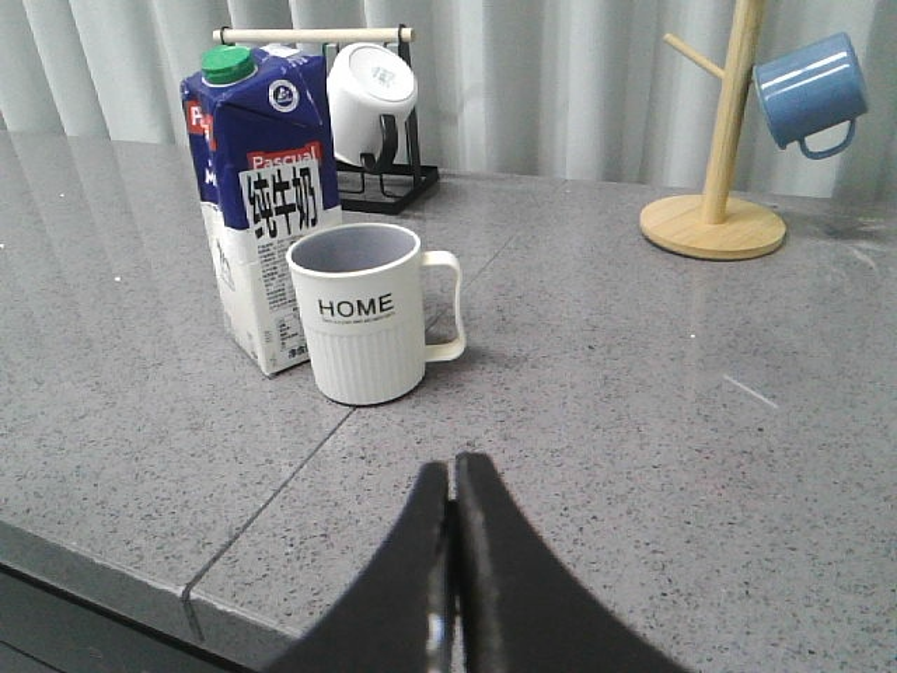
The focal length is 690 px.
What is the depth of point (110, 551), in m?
0.354
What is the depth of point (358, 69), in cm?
65.3
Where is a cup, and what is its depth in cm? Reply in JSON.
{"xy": [384, 363], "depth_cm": 43.2}
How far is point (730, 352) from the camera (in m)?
0.480
